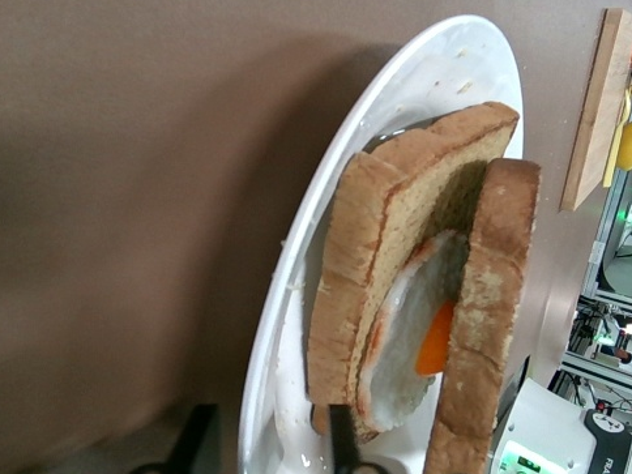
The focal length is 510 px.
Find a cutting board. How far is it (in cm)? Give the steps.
Position in the image: (620, 26)
Opposite edges: (580, 204), (625, 12)
Size in pixels = sqrt((625 - 580)^2 + (204 - 12)^2) = 197 px
Physical size: about 23.4 cm
Distance from the camera = focal length * physical size / size in pixels = 510 * 23.4 / 197 = 60.6 cm
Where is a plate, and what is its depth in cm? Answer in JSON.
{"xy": [458, 65], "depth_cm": 18.1}
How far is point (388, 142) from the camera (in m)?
0.159
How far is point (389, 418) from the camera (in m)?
0.210
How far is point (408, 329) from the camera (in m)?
0.190
